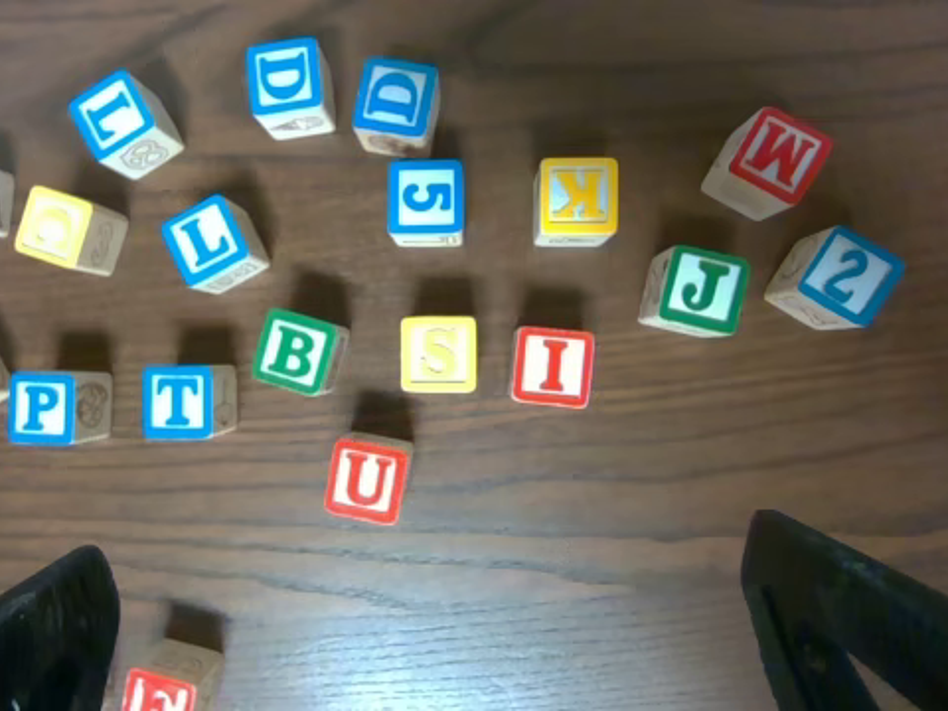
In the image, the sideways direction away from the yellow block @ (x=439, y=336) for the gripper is left.
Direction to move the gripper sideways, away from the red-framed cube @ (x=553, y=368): left.
